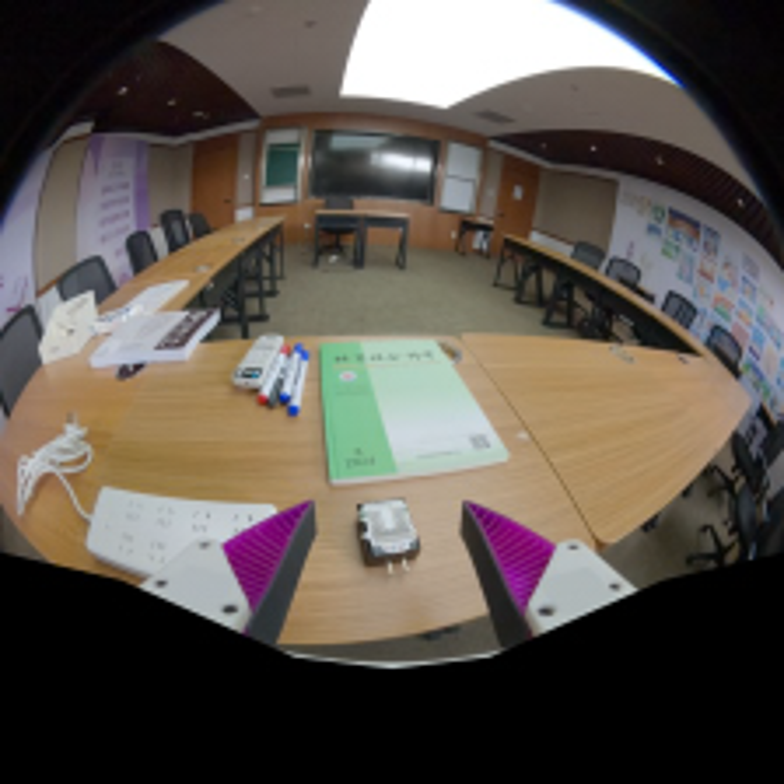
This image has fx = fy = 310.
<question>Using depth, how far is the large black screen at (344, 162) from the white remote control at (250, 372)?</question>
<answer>5.489 m</answer>
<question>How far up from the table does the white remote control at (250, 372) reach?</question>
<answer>0.024 m</answer>
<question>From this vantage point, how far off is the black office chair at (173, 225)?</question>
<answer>1.795 m</answer>
